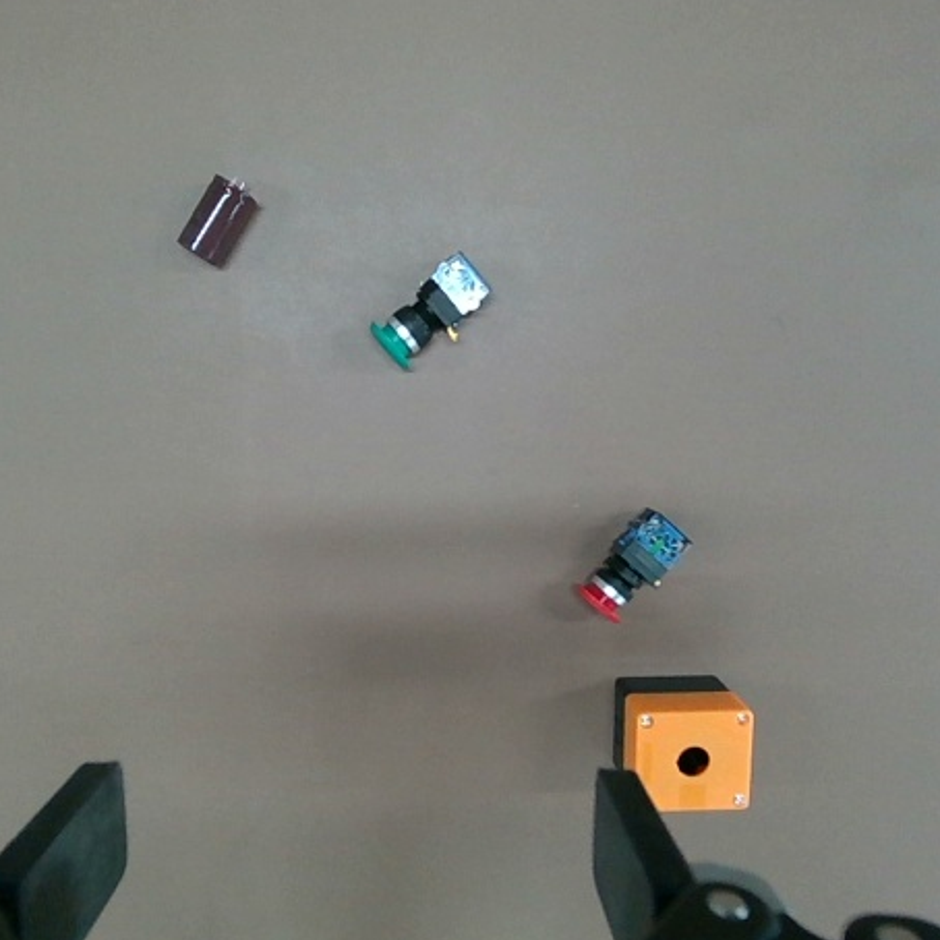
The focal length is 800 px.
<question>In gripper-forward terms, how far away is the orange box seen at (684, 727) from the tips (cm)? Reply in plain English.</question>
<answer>35.2 cm in the pointing direction.</answer>
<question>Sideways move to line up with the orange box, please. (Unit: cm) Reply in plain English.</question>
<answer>I'd say 19.0 cm right.</answer>
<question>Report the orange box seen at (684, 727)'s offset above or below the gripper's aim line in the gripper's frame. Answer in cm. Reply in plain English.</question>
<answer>It's 13.7 cm down.</answer>
